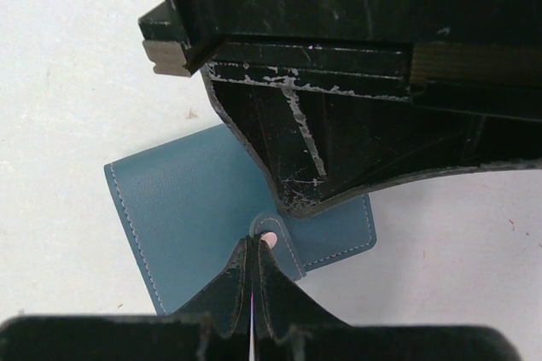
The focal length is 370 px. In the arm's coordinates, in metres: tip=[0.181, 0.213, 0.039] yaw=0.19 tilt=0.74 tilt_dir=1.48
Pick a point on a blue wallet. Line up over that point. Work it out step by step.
Blue wallet: at (188, 187)
Going straight down, the gripper lands at: (236, 228)
Error right in the picture ≈ -0.024 m
Error up in the picture ≈ 0.025 m
Picture right, in the arm's axes = (cos(yaw), sin(yaw)) = (cos(0.19), sin(0.19)) = (0.982, 0.189)
Picture up, in the arm's axes = (-sin(yaw), cos(yaw)) = (-0.189, 0.982)
Move = error right × picture right + error up × picture up = -0.024 × (0.982, 0.189) + 0.025 × (-0.189, 0.982) = (-0.028, 0.020) m
Target = tip + move = (0.181, 0.213) + (-0.028, 0.020) = (0.153, 0.233) m
Distance to move = √((-0.028)² + 0.020²) = 0.034 m
Lined up before the move (within 0.02 m)? 0.034 ≥ 0.02, so no
